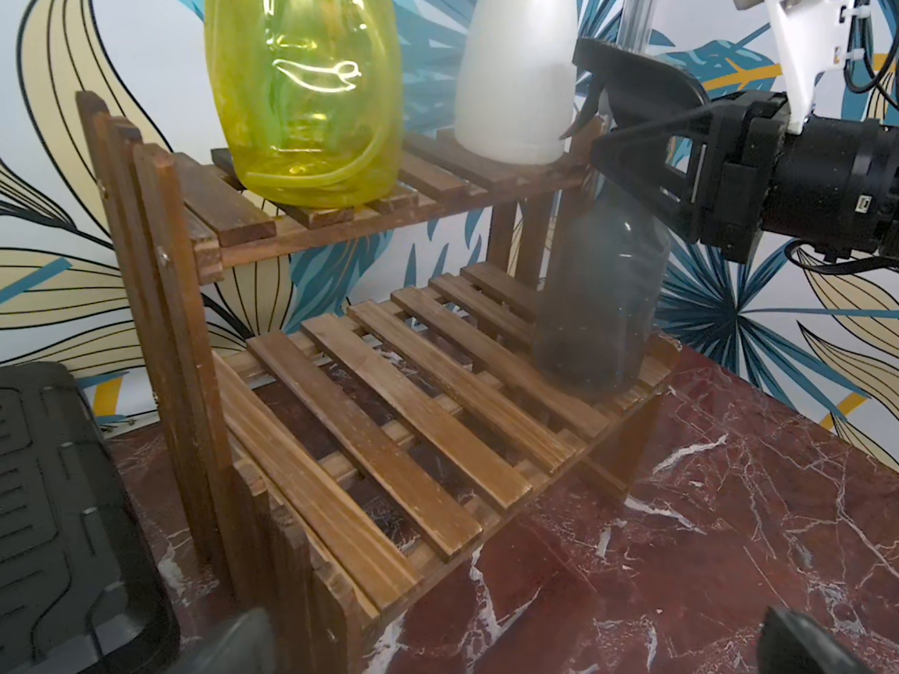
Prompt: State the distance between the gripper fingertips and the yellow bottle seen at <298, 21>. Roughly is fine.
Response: Roughly 22 cm

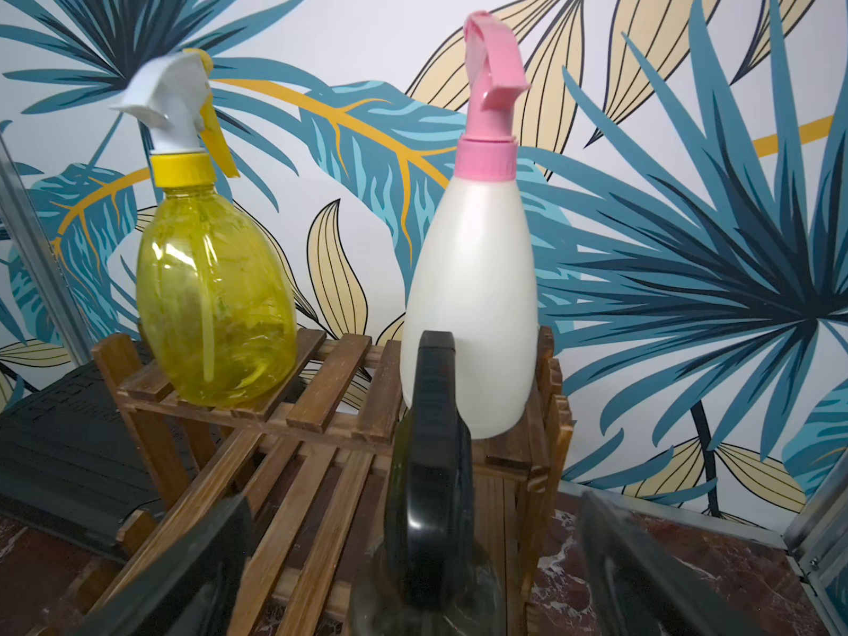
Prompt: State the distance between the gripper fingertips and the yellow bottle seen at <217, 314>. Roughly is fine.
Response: Roughly 17 cm

